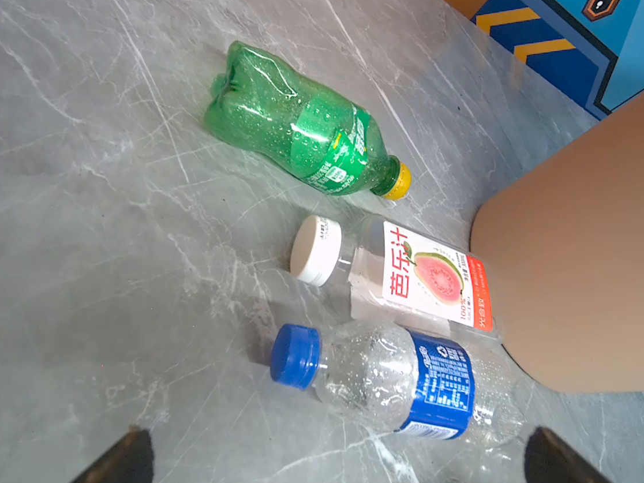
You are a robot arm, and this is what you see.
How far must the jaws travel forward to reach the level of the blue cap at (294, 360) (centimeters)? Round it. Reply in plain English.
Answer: The forward offset of the blue cap at (294, 360) from the gripper's fingertips along the gripper's pointing direction is 9 cm.
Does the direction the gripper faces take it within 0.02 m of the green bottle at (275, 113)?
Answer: No.
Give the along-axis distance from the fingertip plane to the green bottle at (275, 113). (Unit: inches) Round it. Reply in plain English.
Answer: The forward distance from the fingertips along the tool axis to the green bottle at (275, 113) is 7 in.
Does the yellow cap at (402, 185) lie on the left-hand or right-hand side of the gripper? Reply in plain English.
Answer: Compared with the jaws, the yellow cap at (402, 185) is off to the right.
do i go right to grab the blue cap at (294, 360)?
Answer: No.
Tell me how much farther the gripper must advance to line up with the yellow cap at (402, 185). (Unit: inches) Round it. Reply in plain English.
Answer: Along the gripper's pointing direction, the yellow cap at (402, 185) lies ahead of the fingertips by 9 in.
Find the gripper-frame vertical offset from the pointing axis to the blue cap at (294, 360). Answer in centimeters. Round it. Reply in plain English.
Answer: The gripper's vertical error to the blue cap at (294, 360), expressed in its own frame, is 6 cm down.
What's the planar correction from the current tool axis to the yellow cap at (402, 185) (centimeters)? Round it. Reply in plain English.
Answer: In gripper coordinates, pointing the fingers straight at the yellow cap at (402, 185) calls for a shift of 5 cm to the right and 2 cm down.
